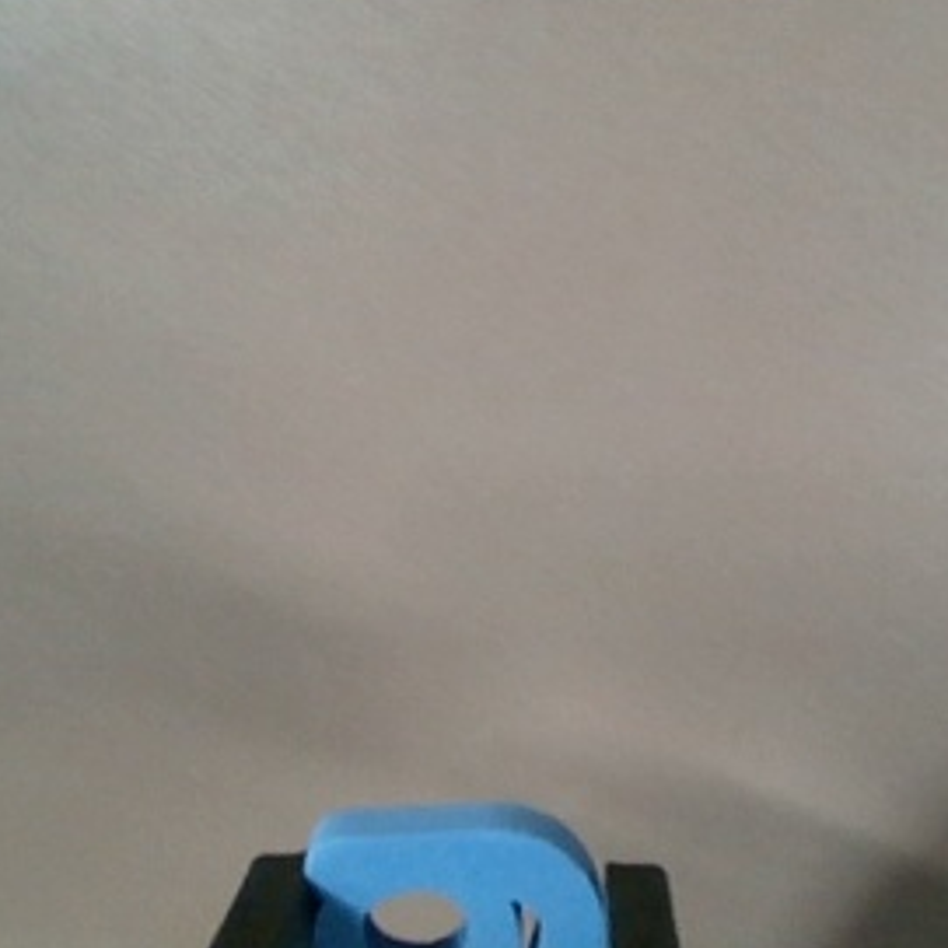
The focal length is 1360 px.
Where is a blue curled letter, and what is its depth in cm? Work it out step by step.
Location: (505, 862)
Edges: (315, 920), (601, 907)
Size in pixels = √((601 − 315)² + (920 − 907)²) = 286 px
True size ≈ 3.3 cm
Depth = focal length × true size ÷ size in pixels = 1360 × 3.3 ÷ 286 = 15.7 cm
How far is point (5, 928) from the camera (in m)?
0.234
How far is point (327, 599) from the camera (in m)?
0.224
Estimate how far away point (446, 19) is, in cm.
21.1
